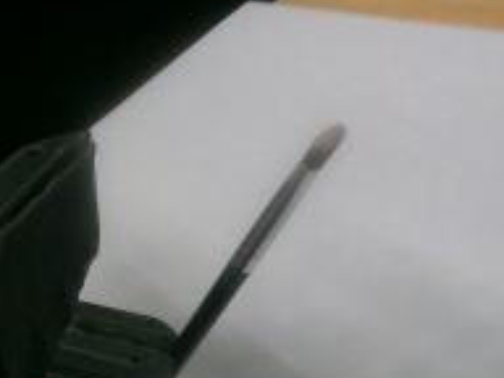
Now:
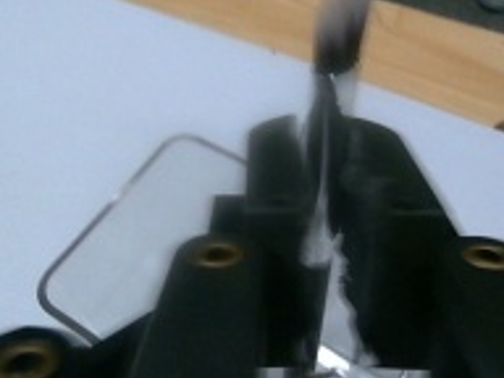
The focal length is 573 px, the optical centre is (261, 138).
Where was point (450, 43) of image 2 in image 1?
out of view
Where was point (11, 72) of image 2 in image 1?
[416, 91]
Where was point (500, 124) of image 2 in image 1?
out of view
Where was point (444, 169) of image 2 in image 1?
out of view
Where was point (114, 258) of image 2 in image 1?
out of view
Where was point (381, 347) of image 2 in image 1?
on the gripper
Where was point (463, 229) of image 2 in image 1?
out of view
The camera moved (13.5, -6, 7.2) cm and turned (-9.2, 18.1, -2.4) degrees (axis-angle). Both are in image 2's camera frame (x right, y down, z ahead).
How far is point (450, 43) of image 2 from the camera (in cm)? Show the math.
In image 1: out of view, so can't triangulate
Depth by eye ~ 36.3 cm
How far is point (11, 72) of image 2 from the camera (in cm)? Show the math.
In image 1: (416, 91)
Lens distortion: small
Without the rotation = (416, 91) rotated by (9.2, -18.1, 2.4) degrees = (236, 2)
Shift in x = 236 - 11 = 225 px
Pixels from centre = 236 - 261 = -25 px
Depth = (focal length * move right - pixels from centre * move ahead) / shift = (573 * 13.5 - (-25) * 7.2) / 225 = (7735.5 - (-180)) / 225 = 7915.5 / 225 = 35.2 cm
